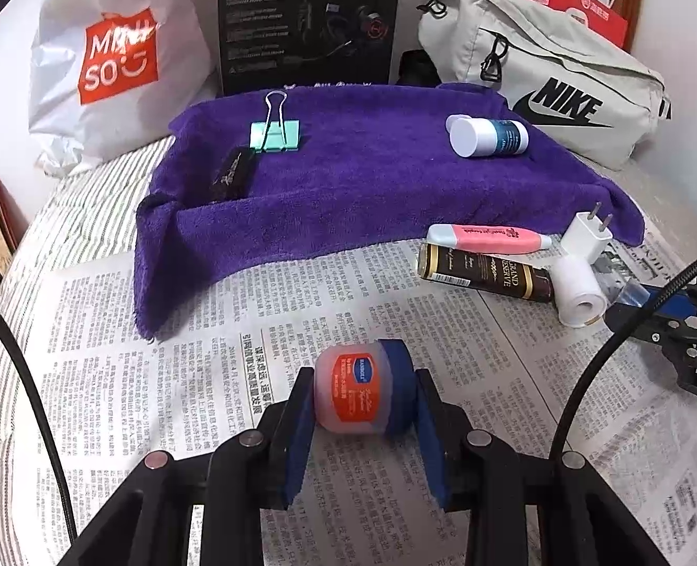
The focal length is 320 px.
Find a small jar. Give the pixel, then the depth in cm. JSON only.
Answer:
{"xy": [354, 385], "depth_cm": 10.4}

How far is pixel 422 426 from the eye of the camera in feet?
0.312

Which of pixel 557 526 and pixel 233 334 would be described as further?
pixel 233 334

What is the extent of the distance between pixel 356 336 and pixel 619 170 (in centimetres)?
48.2

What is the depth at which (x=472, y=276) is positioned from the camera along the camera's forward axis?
0.513 ft

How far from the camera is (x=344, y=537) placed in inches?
3.33

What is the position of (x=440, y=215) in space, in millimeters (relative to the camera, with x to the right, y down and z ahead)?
(52, -38, 173)

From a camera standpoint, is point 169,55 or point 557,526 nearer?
point 557,526

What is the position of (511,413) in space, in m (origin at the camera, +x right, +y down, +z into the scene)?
(0.069, 0.056, 0.117)

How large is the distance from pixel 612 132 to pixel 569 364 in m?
0.366

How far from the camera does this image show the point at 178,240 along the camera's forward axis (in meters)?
0.137

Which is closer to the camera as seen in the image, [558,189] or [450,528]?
[450,528]

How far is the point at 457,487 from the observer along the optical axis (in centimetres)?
6.2

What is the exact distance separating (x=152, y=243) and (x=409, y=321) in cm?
12.3

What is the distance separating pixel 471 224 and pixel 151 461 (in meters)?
0.191

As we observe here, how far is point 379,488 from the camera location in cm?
9.8

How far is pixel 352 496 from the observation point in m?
0.096

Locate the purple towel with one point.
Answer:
(369, 184)

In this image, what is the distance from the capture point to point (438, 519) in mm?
88
